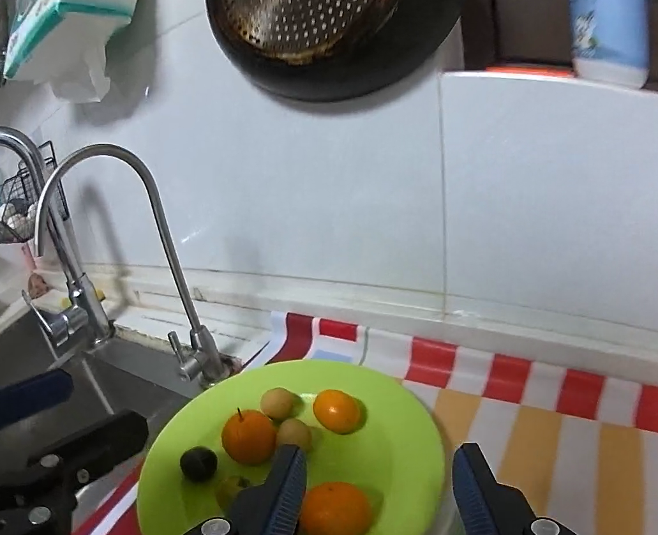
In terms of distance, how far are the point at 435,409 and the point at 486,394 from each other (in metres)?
0.047

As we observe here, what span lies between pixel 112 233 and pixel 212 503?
0.486 m

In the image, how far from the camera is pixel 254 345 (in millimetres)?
416

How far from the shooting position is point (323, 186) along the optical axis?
346 millimetres

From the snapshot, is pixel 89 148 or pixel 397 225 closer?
pixel 89 148

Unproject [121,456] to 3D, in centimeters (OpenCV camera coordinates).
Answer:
(-7.7, 6.2, 11.4)

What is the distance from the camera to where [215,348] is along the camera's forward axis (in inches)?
15.17

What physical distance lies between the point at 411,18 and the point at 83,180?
56.0 centimetres

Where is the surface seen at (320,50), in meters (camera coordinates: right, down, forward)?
(-0.011, -0.158, 0.253)

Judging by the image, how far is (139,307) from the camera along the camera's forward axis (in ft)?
1.874

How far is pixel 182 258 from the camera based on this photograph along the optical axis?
19.46 inches

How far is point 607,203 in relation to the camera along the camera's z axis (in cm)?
22.9

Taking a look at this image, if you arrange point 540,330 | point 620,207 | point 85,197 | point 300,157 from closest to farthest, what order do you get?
point 620,207, point 540,330, point 300,157, point 85,197

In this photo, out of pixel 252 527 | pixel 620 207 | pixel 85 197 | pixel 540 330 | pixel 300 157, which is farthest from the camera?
pixel 85 197

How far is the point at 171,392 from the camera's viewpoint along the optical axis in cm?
39.0

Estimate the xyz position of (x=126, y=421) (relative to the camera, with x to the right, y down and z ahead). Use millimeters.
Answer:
(-75, 50, 120)

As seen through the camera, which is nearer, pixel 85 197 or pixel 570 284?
pixel 570 284

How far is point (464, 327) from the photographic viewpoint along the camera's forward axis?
0.316 meters

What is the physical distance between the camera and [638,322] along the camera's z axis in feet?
0.793

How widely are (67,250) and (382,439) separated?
49.4 cm

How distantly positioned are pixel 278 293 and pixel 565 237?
28.6 cm

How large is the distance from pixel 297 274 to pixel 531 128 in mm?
262

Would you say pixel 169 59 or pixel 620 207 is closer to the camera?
pixel 620 207
